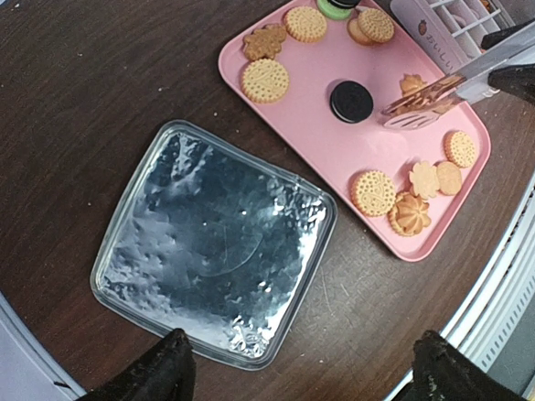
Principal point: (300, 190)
1. How far is the tan cookie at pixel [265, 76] from the closed-fingertip point along each camera axis (x right, y down, z forward)? Report x, y, z in centimetres, measured from the fingertips.
[-3.6, -16.5, 19.3]
